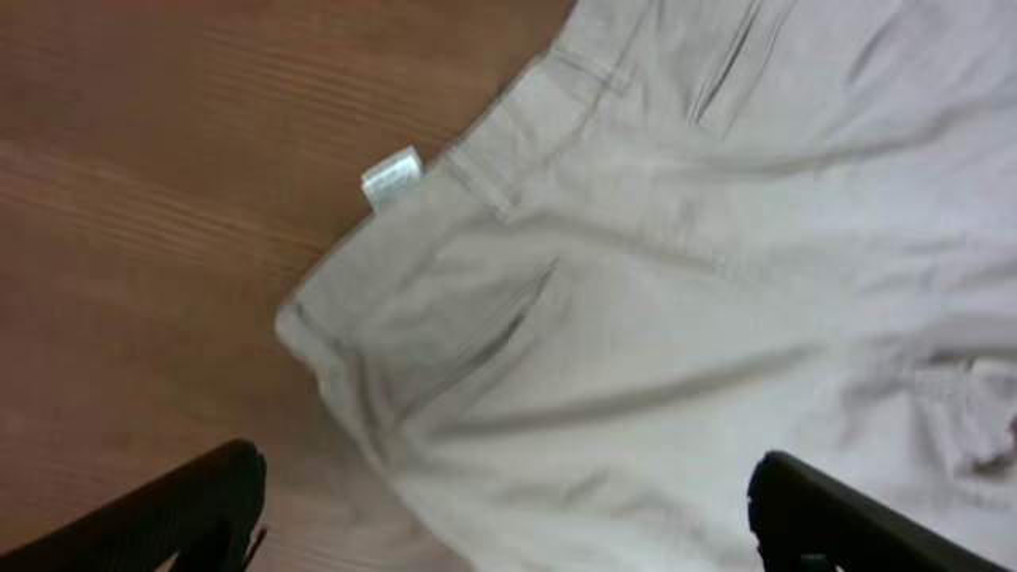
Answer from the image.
Input: Would the small white label make it through a 5.1 cm-wide passage? Reply YES or NO.
Output: YES
Input: What's the distance to the beige shorts from the camera position? A rough figure will do.
Output: About 32 cm
